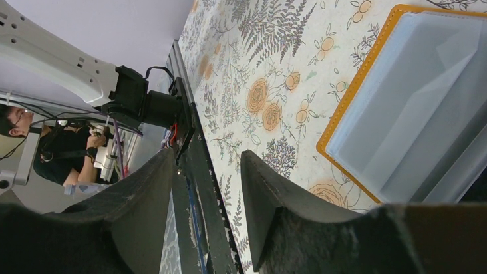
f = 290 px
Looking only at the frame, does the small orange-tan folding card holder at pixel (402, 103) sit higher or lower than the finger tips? In the frame, the small orange-tan folding card holder at pixel (402, 103) appears higher than the finger tips.
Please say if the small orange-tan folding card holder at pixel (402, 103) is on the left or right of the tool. Right, I think.
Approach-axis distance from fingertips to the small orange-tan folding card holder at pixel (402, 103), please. That'd be 20 mm.
